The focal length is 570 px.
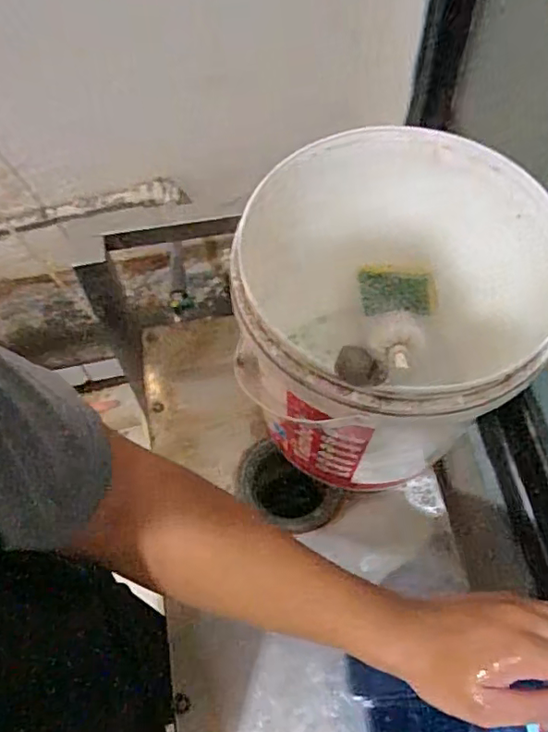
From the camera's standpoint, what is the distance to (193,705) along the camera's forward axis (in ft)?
1.99

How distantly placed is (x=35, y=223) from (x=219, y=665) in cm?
88.1

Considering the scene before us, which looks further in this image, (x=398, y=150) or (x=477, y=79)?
(x=477, y=79)

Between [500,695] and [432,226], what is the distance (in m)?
0.51

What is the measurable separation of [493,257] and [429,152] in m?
0.15

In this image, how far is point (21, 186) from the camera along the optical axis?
41.01 inches

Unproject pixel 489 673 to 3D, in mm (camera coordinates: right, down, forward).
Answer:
(141, 201, 359)

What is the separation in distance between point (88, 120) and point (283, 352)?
0.70 metres

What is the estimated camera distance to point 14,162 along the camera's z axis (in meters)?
1.02

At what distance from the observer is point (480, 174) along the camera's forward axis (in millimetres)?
612

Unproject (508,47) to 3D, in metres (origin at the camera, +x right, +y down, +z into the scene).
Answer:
(0.313, -0.422, 0.815)

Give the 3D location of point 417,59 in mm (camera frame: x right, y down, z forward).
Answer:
(209, -445, 888)

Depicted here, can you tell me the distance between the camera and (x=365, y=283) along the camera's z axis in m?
0.77

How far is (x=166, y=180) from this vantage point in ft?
3.54

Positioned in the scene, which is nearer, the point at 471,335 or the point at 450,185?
the point at 450,185

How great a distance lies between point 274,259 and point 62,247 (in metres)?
0.59

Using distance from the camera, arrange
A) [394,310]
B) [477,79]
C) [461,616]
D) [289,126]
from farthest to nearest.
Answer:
[289,126]
[477,79]
[394,310]
[461,616]

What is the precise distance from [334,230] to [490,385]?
1.085ft

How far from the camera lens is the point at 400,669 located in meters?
0.39

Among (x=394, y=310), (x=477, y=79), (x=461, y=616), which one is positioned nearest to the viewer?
(x=461, y=616)

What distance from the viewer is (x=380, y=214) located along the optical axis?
698 mm

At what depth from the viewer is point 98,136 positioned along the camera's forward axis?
1.01 meters

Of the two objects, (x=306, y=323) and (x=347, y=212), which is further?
(x=306, y=323)
